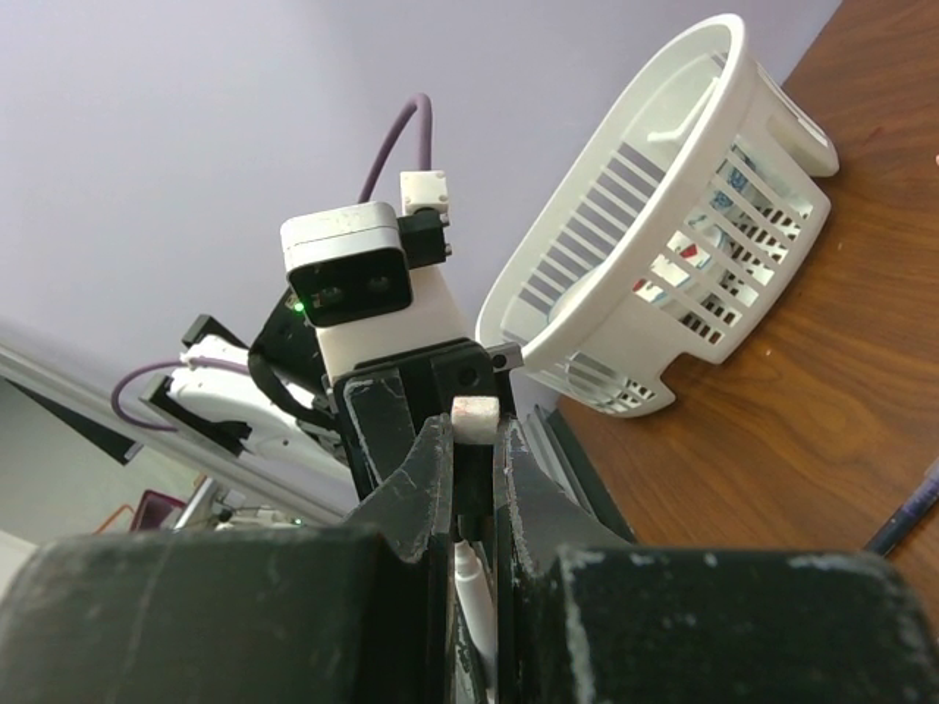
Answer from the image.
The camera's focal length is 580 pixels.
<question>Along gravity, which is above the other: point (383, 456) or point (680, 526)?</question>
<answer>point (383, 456)</answer>
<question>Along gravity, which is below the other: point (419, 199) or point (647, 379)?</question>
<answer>point (647, 379)</answer>
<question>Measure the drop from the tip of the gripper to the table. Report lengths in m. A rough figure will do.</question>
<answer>roughly 0.27 m</answer>
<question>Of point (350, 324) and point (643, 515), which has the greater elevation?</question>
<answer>point (350, 324)</answer>
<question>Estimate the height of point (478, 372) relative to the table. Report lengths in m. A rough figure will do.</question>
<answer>roughly 0.26 m</answer>
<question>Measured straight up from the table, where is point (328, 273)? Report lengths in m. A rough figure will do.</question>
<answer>roughly 0.32 m</answer>
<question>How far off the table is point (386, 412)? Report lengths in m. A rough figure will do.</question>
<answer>roughly 0.28 m</answer>
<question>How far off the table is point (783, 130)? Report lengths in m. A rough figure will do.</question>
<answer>roughly 0.08 m</answer>
